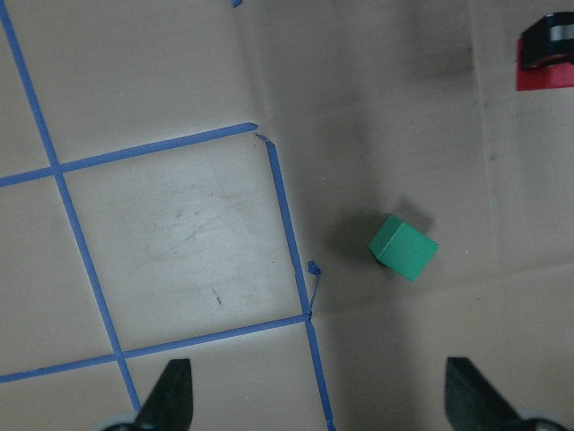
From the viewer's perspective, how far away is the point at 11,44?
43.1 cm

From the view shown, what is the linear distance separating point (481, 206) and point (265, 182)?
253 mm

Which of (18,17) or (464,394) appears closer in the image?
(464,394)

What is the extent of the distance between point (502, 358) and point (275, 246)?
1.073ft

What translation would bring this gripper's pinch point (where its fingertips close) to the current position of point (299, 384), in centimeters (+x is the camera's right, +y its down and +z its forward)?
(0.0, 15.6, 37.1)

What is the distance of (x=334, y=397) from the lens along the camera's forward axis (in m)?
0.537

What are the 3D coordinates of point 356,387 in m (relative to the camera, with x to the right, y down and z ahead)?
(0.086, 0.219, 0.535)

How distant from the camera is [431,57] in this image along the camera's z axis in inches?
17.57

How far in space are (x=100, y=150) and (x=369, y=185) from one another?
304 mm

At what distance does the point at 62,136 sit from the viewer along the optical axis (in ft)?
1.488

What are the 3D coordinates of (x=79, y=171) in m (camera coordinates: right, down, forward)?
(-0.234, -0.050, 0.463)

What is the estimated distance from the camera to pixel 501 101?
1.506ft

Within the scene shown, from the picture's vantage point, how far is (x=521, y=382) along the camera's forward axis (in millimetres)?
541

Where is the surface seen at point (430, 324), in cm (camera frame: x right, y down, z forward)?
(17.6, 13.4, 51.8)

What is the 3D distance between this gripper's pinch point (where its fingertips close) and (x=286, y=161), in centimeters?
33.0

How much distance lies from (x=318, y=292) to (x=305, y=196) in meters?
0.119

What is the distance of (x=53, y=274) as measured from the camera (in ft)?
1.602

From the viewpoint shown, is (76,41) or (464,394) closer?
(464,394)

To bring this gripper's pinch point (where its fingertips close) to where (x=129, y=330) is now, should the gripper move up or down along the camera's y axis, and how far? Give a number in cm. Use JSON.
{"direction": "down", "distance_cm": 8.1}

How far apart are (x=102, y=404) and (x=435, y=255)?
456 mm

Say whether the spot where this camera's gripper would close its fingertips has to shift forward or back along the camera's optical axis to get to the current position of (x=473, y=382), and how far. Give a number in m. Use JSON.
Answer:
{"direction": "back", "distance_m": 0.035}

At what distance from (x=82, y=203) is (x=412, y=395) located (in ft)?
1.543

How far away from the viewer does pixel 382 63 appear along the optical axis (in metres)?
0.446

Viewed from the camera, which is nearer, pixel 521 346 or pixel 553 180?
pixel 553 180

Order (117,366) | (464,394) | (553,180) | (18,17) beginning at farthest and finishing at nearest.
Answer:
1. (117,366)
2. (553,180)
3. (18,17)
4. (464,394)

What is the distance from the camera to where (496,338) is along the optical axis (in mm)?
525

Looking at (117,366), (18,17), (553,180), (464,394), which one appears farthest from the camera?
(117,366)
